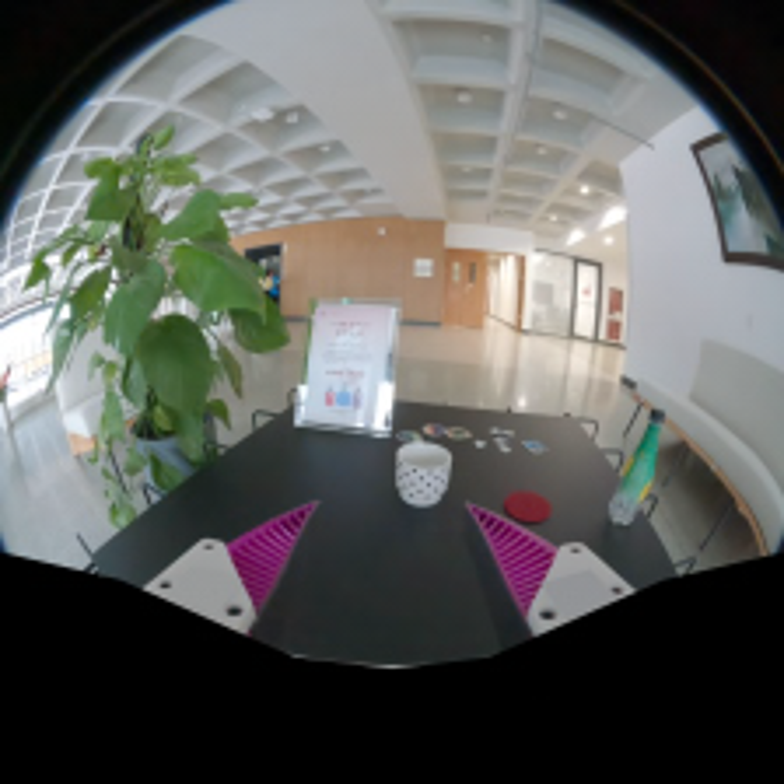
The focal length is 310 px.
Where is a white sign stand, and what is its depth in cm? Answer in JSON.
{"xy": [351, 365], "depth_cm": 74.8}
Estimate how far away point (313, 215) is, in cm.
662.7
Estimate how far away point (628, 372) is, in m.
3.002
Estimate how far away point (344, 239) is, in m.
7.002
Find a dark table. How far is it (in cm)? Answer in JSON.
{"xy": [334, 579], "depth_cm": 32.2}
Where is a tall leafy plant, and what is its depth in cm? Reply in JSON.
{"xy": [148, 309], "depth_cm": 38.4}
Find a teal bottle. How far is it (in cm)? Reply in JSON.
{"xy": [638, 474], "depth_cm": 35.4}
